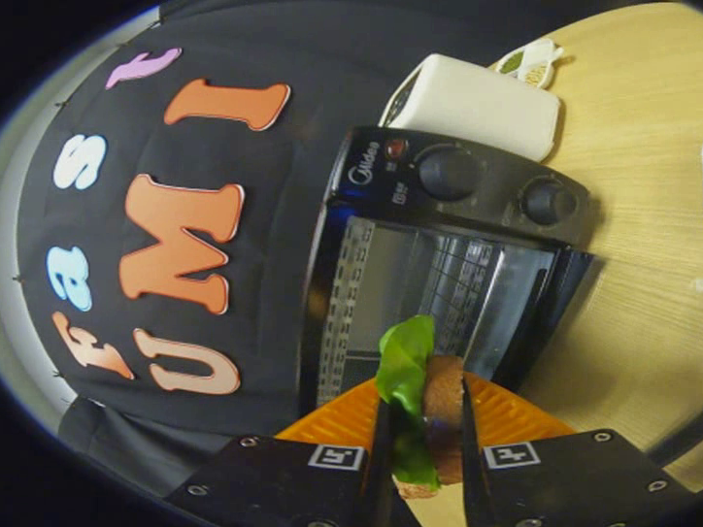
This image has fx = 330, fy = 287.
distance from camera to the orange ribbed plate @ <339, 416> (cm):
10.6
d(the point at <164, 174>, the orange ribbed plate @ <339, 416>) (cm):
59.6
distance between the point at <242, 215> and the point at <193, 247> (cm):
12.7
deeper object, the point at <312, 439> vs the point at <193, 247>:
point at <193, 247>
